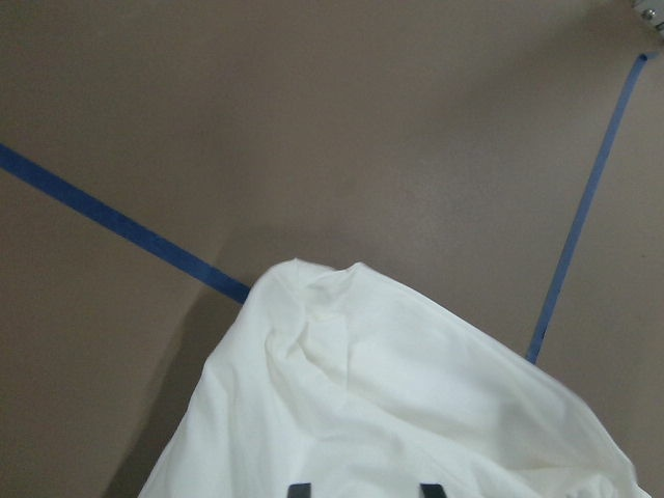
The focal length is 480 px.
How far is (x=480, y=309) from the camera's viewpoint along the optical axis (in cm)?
32.3

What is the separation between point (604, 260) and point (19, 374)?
1.270ft

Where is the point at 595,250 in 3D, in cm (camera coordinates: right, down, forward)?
(20.0, -0.1, 36.8)

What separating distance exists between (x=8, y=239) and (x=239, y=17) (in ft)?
0.567

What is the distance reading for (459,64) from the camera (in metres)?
0.339

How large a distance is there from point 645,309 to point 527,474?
17.3cm

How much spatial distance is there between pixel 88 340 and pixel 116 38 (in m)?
0.158

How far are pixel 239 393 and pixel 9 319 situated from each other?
0.112 m

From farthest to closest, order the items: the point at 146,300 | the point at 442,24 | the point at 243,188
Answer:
1. the point at 442,24
2. the point at 243,188
3. the point at 146,300

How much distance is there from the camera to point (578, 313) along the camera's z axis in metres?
0.355

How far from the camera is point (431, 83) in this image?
0.328 meters

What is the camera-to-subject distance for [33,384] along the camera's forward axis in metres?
0.225

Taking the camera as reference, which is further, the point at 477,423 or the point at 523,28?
the point at 523,28

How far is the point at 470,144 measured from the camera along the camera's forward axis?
1.099ft

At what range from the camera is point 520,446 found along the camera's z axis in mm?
314

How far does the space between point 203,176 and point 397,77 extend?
0.479 feet

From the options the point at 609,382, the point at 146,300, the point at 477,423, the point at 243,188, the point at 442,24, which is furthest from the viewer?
the point at 609,382

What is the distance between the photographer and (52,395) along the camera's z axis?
0.227 metres

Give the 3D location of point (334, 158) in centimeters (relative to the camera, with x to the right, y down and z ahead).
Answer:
(0.1, -5.7, 29.5)

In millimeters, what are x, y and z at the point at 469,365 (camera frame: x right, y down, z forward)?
(87, 72, 307)

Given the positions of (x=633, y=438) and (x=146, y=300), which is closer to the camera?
(x=146, y=300)

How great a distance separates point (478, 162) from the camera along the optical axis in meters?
0.336

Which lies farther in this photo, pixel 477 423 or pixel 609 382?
pixel 609 382
